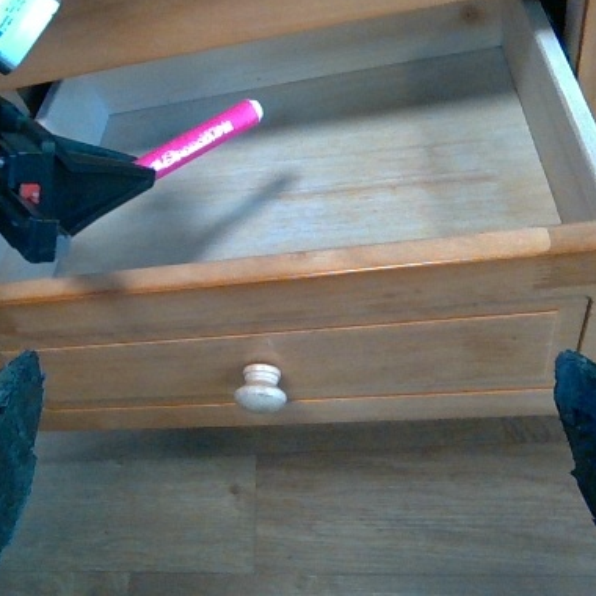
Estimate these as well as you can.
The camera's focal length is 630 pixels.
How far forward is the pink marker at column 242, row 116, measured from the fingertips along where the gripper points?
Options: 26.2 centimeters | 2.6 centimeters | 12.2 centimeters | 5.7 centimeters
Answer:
26.2 centimeters
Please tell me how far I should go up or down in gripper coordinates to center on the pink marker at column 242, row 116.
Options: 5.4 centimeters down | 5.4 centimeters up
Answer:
5.4 centimeters down
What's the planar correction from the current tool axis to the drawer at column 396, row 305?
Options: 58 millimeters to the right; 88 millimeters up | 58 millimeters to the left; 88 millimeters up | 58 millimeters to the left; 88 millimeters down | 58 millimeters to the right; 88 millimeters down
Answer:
58 millimeters to the right; 88 millimeters down
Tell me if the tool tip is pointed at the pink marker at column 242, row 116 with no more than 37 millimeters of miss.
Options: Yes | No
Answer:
No
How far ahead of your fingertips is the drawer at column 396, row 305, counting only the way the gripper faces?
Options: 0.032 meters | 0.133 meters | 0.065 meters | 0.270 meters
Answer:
0.133 meters
